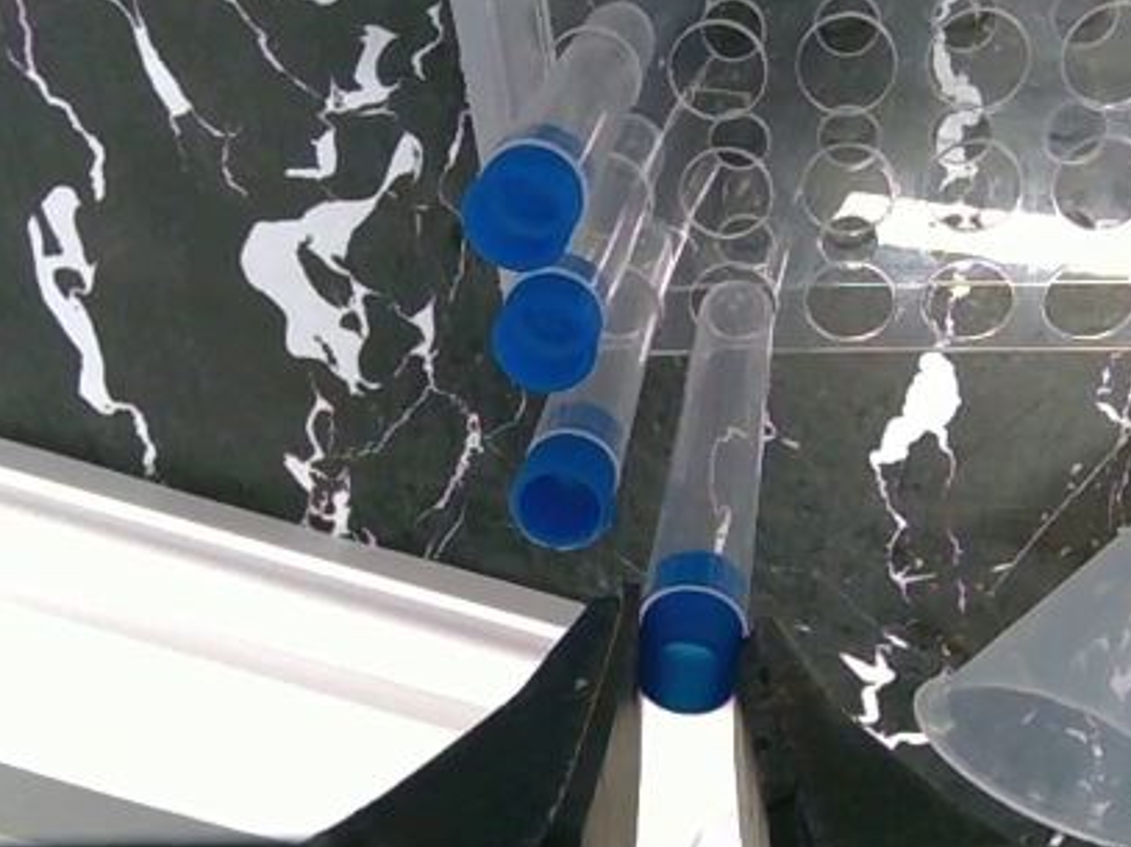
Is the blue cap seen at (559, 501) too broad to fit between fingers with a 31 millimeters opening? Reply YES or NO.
NO
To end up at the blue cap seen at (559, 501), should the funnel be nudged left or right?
left
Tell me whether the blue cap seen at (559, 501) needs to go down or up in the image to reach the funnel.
down
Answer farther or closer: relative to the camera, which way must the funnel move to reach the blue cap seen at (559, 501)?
closer
